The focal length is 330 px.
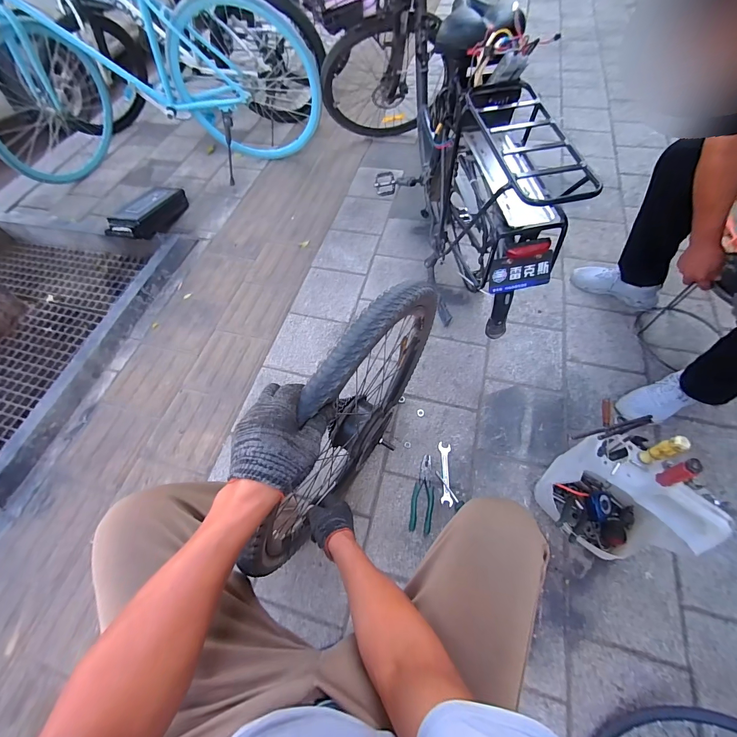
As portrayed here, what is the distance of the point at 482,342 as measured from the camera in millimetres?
1162

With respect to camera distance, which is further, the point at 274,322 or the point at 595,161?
the point at 595,161

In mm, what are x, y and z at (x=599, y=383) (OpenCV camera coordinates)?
(729, 46, 1057)

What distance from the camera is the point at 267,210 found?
161.7cm

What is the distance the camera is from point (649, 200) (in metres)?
0.931

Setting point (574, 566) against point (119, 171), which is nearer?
point (574, 566)

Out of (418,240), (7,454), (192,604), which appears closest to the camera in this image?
(192,604)

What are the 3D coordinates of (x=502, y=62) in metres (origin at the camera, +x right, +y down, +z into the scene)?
(0.296, -0.678, 0.741)

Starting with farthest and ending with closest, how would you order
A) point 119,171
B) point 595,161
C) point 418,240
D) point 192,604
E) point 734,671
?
point 119,171, point 595,161, point 418,240, point 734,671, point 192,604

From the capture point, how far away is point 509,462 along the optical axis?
967mm

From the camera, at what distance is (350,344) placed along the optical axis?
434mm

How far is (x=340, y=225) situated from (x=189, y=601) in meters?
1.475

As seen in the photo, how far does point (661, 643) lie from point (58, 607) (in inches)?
56.27

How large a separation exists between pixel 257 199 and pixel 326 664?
1806 millimetres

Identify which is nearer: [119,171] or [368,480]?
[368,480]

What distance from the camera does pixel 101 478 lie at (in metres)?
1.005

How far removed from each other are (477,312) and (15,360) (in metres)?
1.802

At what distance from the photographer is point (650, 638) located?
2.452ft

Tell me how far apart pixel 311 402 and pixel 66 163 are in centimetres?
247.8

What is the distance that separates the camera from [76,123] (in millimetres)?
1739

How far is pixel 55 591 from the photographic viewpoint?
85.3 centimetres

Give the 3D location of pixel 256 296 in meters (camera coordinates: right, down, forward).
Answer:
(-0.446, -0.288, 1.331)

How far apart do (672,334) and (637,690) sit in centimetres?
102.5
